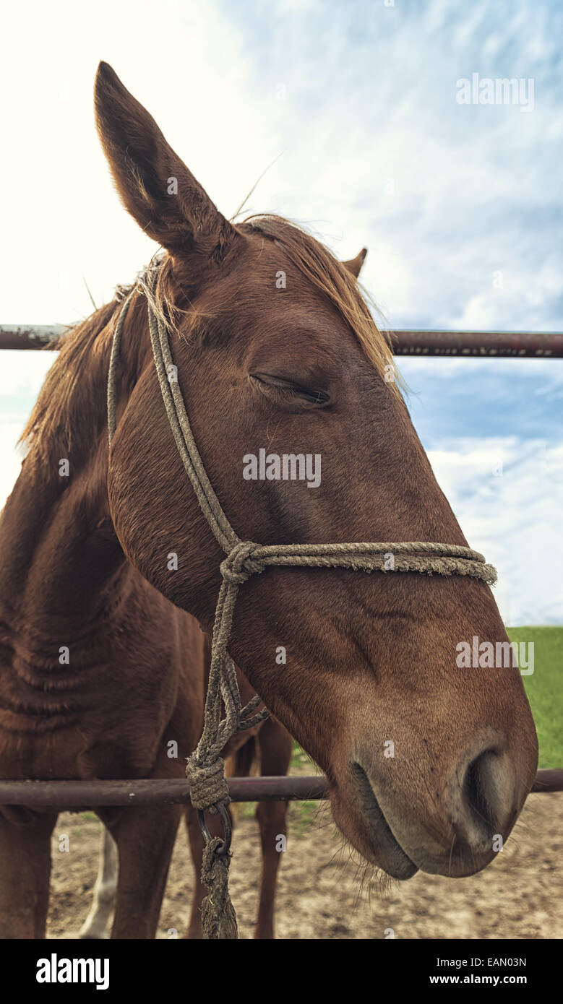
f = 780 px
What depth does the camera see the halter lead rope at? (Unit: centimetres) 59.7
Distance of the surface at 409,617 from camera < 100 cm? Yes.
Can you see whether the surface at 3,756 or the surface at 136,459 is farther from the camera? surface at 3,756
